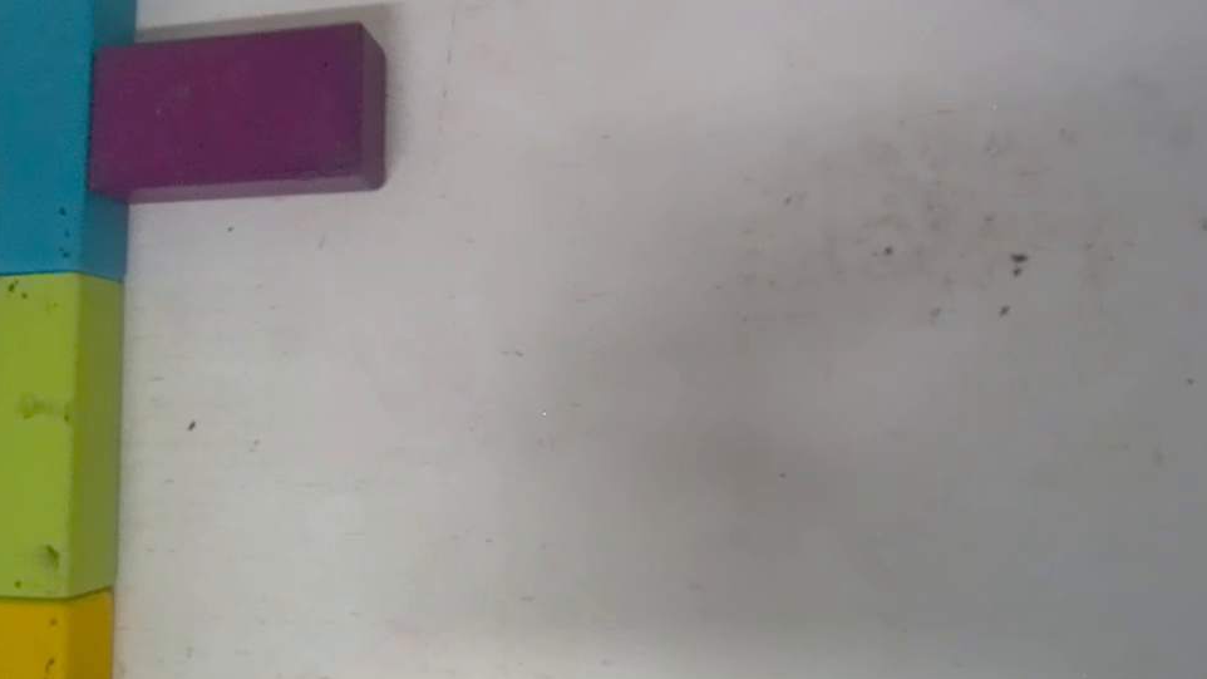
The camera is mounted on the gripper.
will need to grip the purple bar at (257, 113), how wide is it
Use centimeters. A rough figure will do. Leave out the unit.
3
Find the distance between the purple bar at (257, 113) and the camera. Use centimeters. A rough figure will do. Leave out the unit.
17
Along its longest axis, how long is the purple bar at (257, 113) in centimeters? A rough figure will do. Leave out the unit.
6
